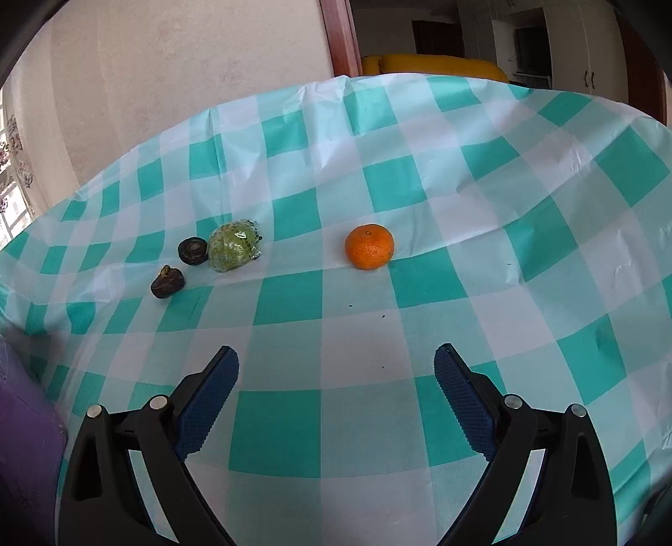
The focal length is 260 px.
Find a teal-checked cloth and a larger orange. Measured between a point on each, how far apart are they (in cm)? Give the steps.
Teal-checked cloth: pixel (526, 209), depth ~ 18.0 cm
Larger orange: pixel (369, 245), depth ~ 20.8 cm
Gap in the image plane ~ 14.6 cm
Depth gap = 20.8 - 18.0 = 2.8 cm
Distance = sqrt(gap in the image plane**2 + depth gap**2) = sqrt(14.6**2 + 2.8**2) = 14.9 cm
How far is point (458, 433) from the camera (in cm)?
11.5
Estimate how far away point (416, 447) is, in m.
0.115
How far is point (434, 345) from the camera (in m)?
0.161
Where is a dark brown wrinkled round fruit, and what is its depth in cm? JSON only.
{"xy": [169, 281], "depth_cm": 23.9}
